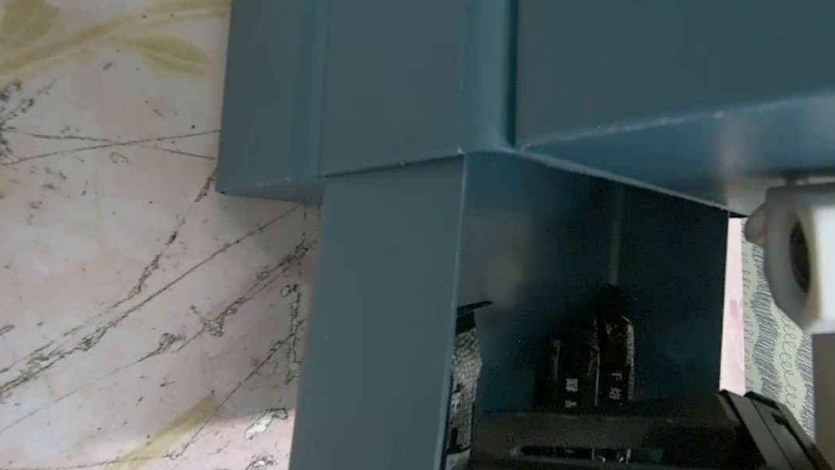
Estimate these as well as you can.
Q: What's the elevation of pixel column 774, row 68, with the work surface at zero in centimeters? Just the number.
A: 20.2
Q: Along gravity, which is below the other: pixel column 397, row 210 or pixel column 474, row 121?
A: pixel column 397, row 210
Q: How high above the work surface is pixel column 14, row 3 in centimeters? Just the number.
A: 0.0
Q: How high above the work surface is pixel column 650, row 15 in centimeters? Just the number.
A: 18.3
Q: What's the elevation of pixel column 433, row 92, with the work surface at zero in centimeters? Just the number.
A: 13.0
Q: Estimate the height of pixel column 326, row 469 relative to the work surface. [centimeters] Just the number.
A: 8.1
